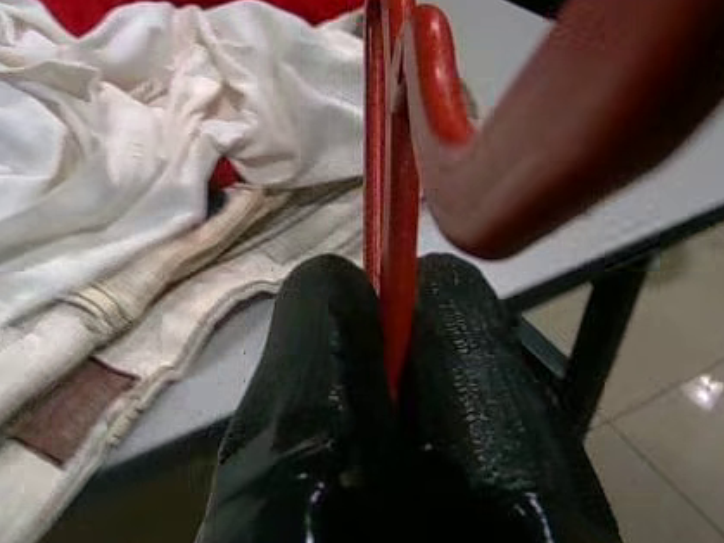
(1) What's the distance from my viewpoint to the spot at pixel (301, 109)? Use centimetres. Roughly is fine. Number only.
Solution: 28
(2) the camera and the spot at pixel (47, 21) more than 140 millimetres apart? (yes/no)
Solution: yes
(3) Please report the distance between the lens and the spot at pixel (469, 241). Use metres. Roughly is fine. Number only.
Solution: 0.06
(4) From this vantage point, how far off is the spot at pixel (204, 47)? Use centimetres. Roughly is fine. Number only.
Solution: 31
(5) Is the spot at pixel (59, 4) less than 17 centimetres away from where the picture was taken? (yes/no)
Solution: no
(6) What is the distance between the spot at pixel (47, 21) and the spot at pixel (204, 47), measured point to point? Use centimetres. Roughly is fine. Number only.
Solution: 8
